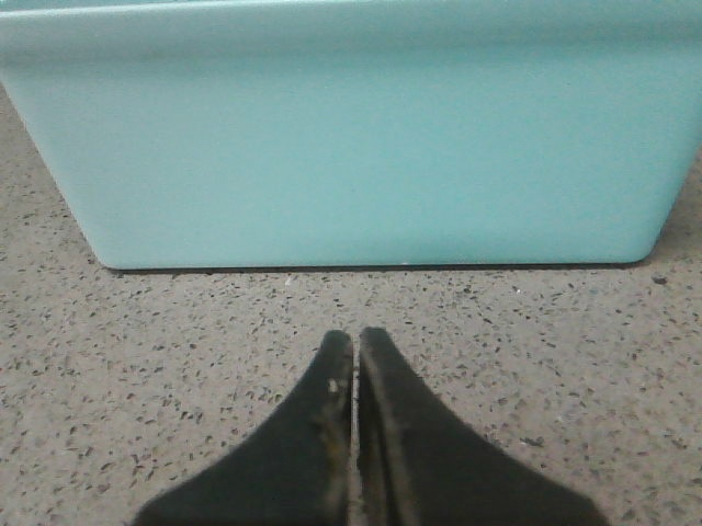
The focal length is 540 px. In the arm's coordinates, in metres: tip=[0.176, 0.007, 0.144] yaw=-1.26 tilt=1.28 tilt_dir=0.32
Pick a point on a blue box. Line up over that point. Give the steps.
Blue box: pixel (351, 132)
Spot straight below the gripper: (347, 505)
Offset right in the picture ≈ 0.000 m
Offset up in the picture ≈ 0.091 m
Picture right, in the arm's axes = (cos(yaw), sin(yaw)) = (cos(-1.26), sin(-1.26)) = (0.306, -0.952)
Picture up, in the arm's axes = (-sin(yaw), cos(yaw)) = (0.952, 0.306)
Move = offset right * picture right + offset up * picture up = 0.000 * (0.306, -0.952) + 0.091 * (0.952, 0.306) = (0.087, 0.028) m
New position = tip + move = (0.176, 0.007) + (0.087, 0.028) = (0.263, 0.035) m
Distance to move = sqrt(0.087^2 + 0.028^2) = 0.091 m
Already lined up (within 0.02 m)? 0.091 >= 0.02, so no
